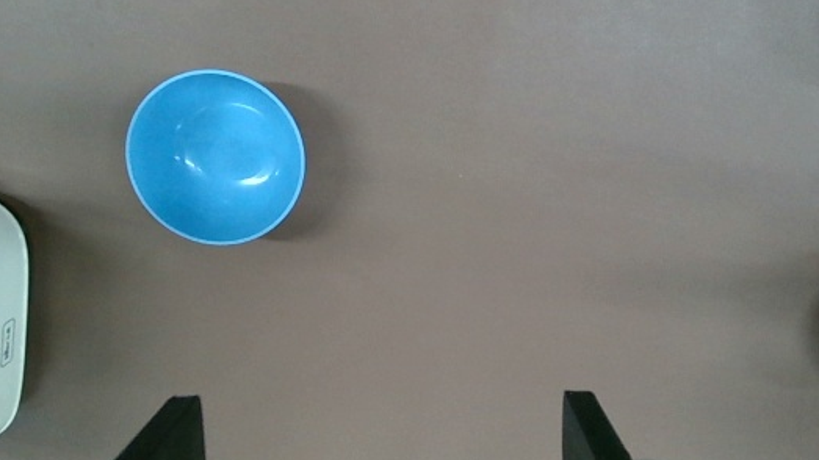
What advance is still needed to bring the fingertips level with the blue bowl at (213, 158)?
34.4 centimeters.

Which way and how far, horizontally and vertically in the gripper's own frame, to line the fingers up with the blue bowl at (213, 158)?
16.5 centimeters to the left / 4.6 centimeters up.

